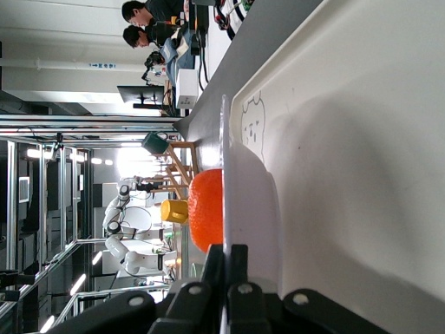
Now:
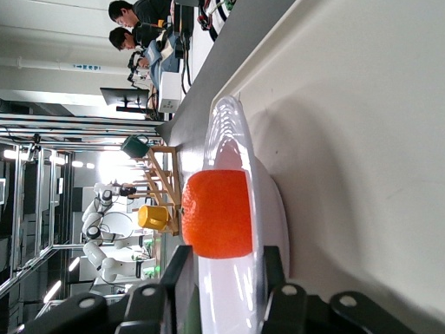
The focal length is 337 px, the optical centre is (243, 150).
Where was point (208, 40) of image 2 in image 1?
[225, 38]
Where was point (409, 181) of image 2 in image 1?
[423, 174]
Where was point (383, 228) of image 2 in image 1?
[401, 216]
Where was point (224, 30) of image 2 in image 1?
[241, 30]
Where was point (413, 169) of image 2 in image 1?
[427, 164]
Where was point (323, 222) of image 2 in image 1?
[346, 212]
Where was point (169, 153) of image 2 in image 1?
[188, 149]
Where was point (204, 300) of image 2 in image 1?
hidden
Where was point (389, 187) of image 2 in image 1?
[406, 180]
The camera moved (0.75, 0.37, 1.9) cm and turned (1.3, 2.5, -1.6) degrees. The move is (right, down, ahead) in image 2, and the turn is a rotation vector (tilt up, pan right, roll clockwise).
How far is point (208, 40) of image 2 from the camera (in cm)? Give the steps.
Same point in image 1: (225, 38)
Lens distortion: small
With the camera's turn undone = (225, 38) rotated by (-1.3, -2.5, 1.6) degrees = (213, 45)
Parallax in x = 213 - 208 = 5 px, too small to triangulate
Depth by eye ~ 63.5 cm
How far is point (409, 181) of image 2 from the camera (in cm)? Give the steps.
Same point in image 1: (423, 174)
Lens distortion: small
With the camera's turn undone = (423, 174) rotated by (-1.3, -2.5, 1.6) degrees = (404, 186)
Parallax in x = 404 - 409 = -5 px, too small to triangulate
Depth by eye ~ 11.8 cm
